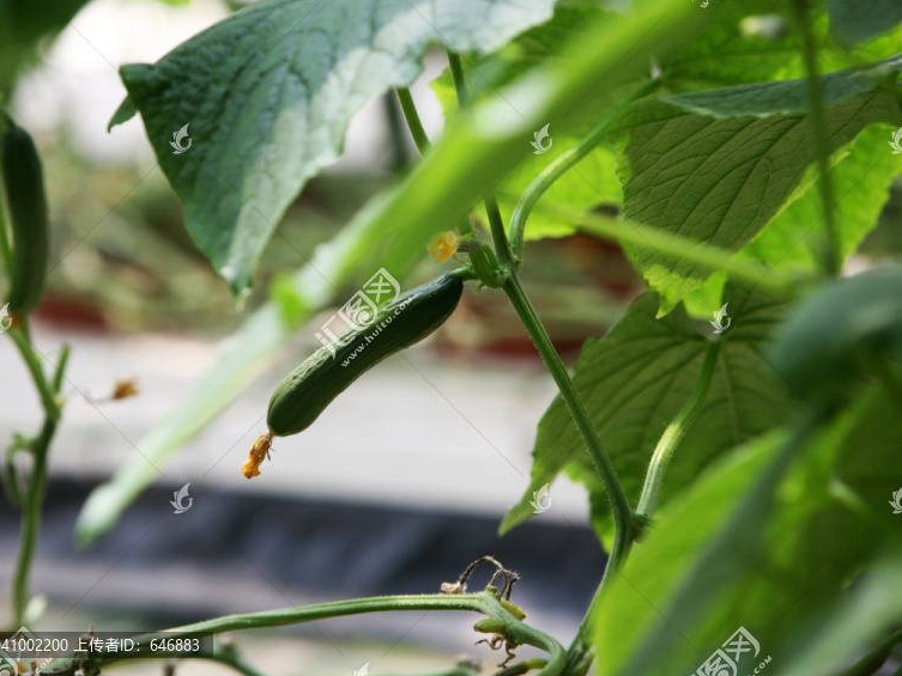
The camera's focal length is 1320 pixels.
In terms of distance to the camera, between the thin climbing stem at (36, 470) and the hanging green cucumber at (353, 359) the larger belongs to the thin climbing stem.
A gripper closing on the thin climbing stem at (36, 470) needs an opening of about 0.8 centimeters.
In the real world, the longest dimension of the hanging green cucumber at (353, 359) is about 12.3 centimeters.
